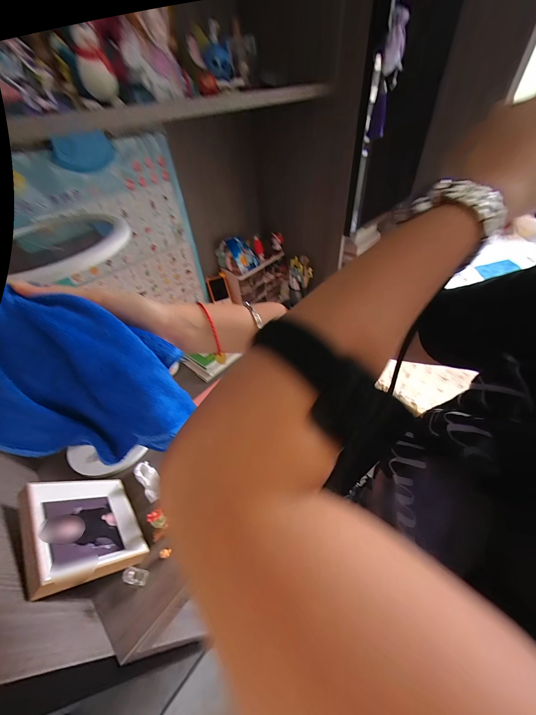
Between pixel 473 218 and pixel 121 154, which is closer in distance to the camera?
pixel 473 218

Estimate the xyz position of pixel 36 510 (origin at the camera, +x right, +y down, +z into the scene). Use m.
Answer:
(-0.395, 0.261, 0.440)

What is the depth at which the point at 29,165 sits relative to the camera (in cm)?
47.1

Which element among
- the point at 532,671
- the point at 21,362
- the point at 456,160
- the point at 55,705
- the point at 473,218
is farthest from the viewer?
the point at 456,160

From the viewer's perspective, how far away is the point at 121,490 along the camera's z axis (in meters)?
0.566

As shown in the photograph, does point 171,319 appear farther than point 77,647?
No

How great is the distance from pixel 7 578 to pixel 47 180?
0.659 meters

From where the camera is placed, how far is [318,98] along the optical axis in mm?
501

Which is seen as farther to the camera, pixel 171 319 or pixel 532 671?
pixel 171 319

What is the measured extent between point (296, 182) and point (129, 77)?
0.543 meters

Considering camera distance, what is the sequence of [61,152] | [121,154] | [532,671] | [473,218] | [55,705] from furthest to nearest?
[121,154] → [61,152] → [55,705] → [473,218] → [532,671]

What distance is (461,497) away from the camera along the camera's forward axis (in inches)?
6.44

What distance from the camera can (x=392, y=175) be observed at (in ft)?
2.939

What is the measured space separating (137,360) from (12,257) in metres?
0.548

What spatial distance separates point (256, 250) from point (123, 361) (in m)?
0.791

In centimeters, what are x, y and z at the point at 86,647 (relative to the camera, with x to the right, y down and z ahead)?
(-26.2, 41.7, 37.2)

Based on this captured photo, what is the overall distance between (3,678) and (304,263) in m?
0.974

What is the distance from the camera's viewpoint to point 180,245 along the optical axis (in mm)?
748

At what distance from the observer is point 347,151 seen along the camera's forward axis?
72.3cm

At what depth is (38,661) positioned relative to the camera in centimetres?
30.0

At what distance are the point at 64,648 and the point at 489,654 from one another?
0.522 meters

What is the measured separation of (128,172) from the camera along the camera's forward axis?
58.6 cm

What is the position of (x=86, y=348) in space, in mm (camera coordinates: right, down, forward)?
(-136, -6, 193)
